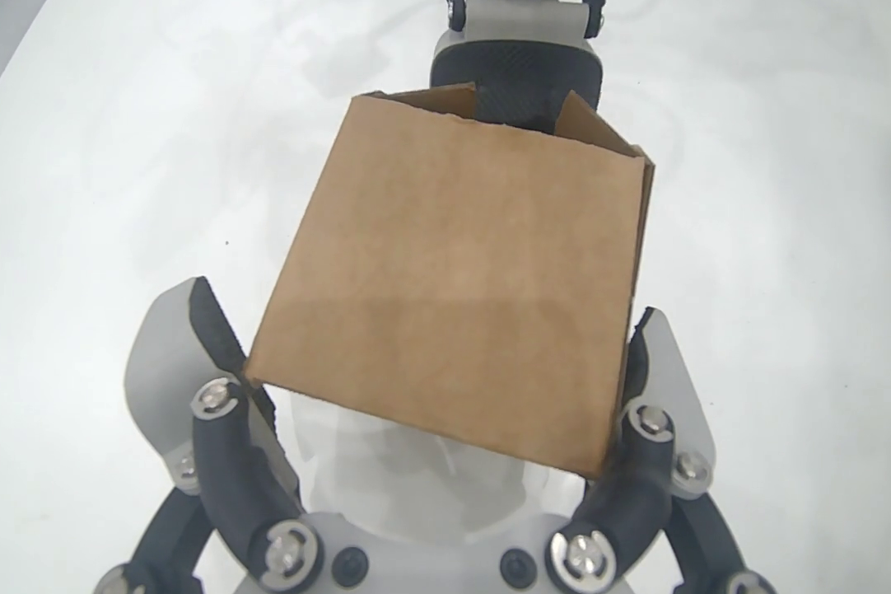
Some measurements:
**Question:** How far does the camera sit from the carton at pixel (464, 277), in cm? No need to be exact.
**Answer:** 9 centimeters

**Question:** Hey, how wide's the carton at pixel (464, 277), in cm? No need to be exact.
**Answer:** 8 centimeters

